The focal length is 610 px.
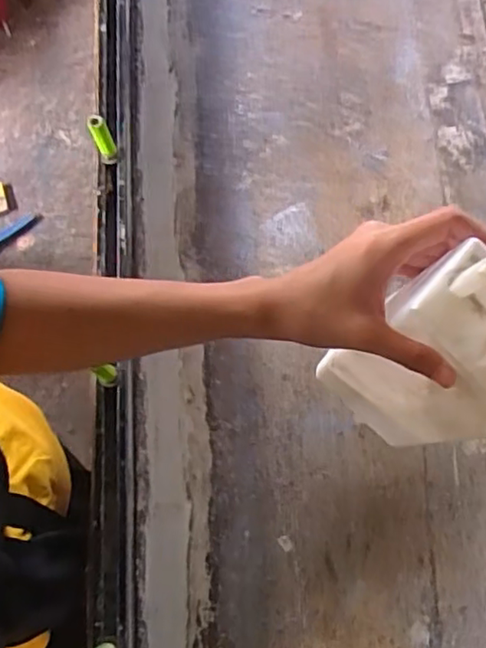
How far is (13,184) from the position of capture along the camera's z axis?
62.01 inches

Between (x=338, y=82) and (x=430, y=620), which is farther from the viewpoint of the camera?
(x=338, y=82)

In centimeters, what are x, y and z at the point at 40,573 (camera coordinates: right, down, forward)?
(-15.0, 18.5, 44.5)

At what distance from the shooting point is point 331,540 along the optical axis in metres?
0.481

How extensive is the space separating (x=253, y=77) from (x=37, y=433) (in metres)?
0.410

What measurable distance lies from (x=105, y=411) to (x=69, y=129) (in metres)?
1.295

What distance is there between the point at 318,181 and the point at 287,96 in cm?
10.1

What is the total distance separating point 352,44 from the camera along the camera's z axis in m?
0.664

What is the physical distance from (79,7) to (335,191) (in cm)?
146.5

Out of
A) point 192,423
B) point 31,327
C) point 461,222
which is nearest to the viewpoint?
point 461,222

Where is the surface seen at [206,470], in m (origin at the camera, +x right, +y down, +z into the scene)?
(-0.031, 0.125, 0.515)

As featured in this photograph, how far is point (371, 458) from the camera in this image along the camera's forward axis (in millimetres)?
505

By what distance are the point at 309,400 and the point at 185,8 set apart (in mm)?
448

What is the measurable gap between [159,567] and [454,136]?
0.487 metres

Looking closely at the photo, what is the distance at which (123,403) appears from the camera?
0.507 m

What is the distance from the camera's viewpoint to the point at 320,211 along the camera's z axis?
59.7cm

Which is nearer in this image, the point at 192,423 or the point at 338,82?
the point at 192,423

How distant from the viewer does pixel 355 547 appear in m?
0.478

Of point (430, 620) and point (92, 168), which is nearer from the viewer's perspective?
point (430, 620)

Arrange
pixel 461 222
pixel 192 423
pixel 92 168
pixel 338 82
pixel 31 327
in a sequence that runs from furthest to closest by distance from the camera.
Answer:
1. pixel 92 168
2. pixel 338 82
3. pixel 192 423
4. pixel 31 327
5. pixel 461 222

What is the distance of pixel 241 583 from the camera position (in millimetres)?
481

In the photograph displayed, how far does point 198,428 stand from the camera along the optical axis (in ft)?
1.733

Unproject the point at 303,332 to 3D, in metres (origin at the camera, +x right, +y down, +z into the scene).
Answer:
(0.035, 0.006, 0.353)
